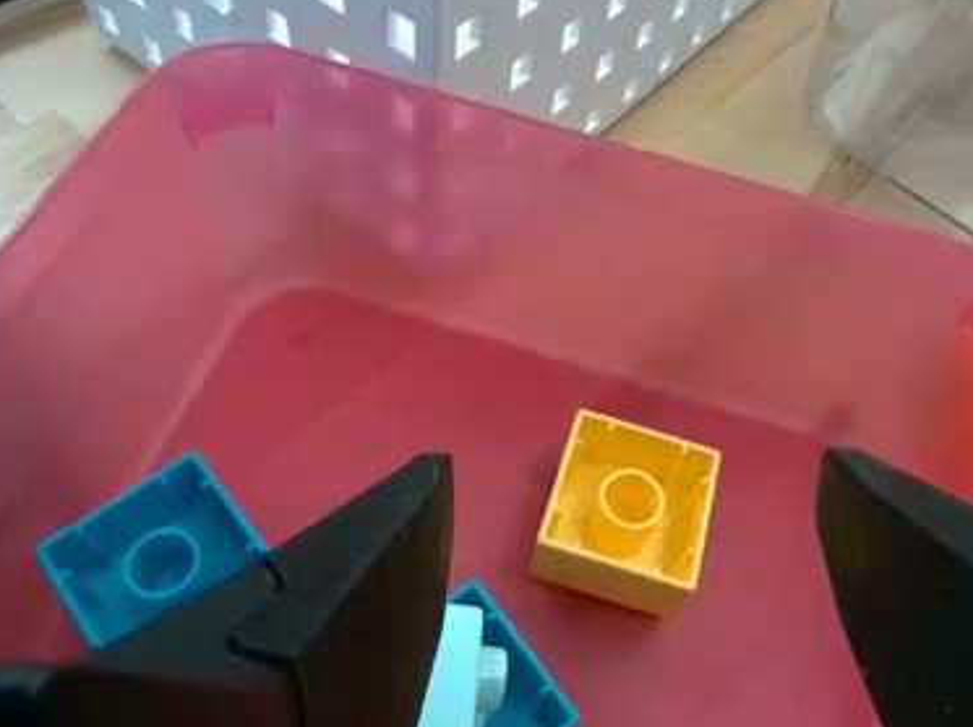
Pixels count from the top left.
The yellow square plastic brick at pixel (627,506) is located 0.067m from the end effector's fingertips.
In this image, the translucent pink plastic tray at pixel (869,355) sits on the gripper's right.
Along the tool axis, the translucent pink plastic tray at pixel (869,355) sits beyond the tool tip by 0.083m.
